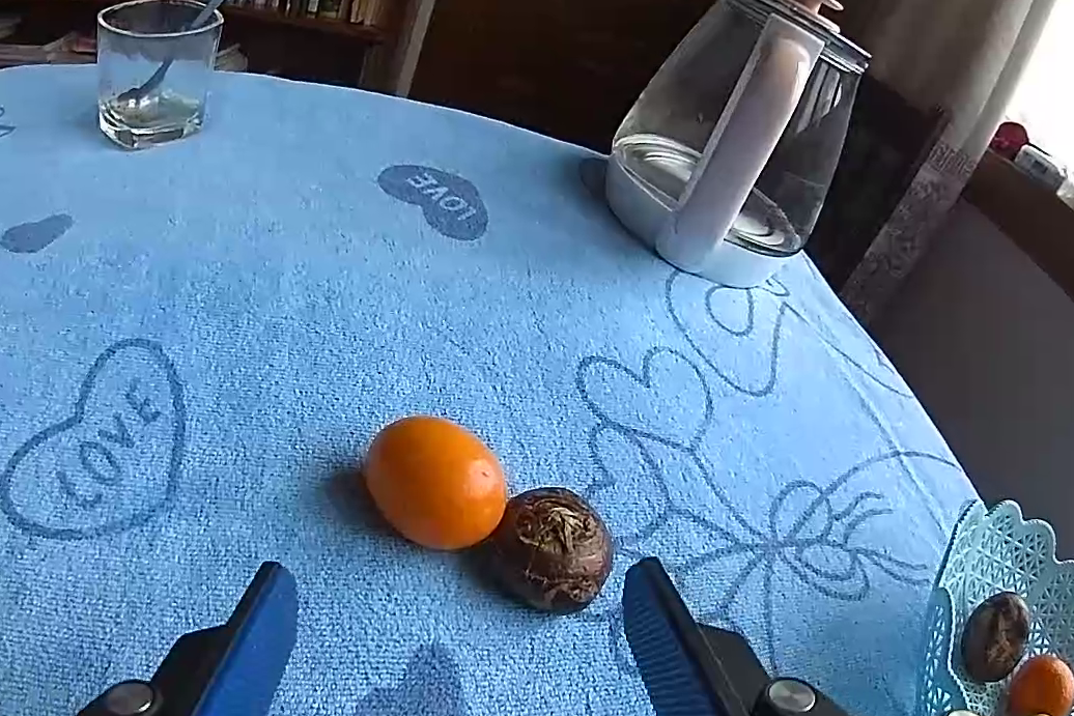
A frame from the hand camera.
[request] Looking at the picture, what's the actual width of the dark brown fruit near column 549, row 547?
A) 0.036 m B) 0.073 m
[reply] A
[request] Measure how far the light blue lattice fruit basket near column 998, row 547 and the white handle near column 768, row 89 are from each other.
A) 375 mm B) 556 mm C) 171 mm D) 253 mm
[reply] D
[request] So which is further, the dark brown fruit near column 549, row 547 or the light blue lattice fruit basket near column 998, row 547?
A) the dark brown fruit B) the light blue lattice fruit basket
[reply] B
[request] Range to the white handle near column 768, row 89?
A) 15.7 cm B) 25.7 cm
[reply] B
